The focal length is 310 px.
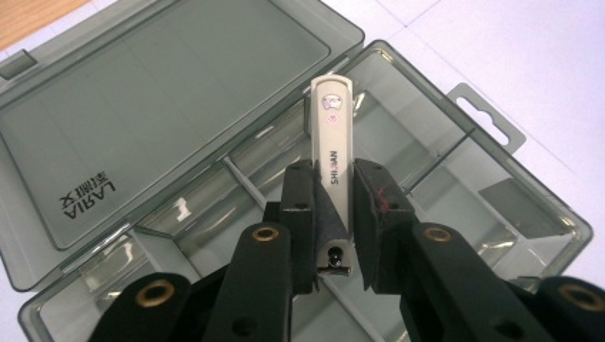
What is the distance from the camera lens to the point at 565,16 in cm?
21.4

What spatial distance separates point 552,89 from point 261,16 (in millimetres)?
195

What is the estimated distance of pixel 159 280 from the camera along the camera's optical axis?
6.2 centimetres

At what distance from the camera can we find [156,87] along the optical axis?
0.624 ft

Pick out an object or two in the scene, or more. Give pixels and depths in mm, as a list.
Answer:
- slim white nail clipper [331,156]: 93 mm
- smoky grey compartment box [455,193]: 175 mm

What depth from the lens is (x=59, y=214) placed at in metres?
0.150

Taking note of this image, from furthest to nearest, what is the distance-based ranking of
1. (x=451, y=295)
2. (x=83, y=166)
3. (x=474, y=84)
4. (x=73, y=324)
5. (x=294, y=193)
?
(x=474, y=84) > (x=83, y=166) > (x=73, y=324) > (x=294, y=193) > (x=451, y=295)

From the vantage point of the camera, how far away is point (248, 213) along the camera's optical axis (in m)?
0.169

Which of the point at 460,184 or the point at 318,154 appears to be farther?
the point at 460,184

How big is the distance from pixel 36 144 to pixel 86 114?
0.032 m

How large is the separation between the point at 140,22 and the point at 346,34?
13.6cm

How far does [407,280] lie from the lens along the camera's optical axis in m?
0.072

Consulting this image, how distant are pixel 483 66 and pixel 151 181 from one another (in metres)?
0.217

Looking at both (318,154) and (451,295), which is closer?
(451,295)

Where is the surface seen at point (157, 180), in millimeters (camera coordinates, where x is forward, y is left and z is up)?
(174, 82, -5)

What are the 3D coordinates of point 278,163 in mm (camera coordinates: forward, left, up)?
(178, 14, 5)

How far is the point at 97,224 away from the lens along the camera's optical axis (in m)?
0.147

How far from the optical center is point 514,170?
0.464 feet
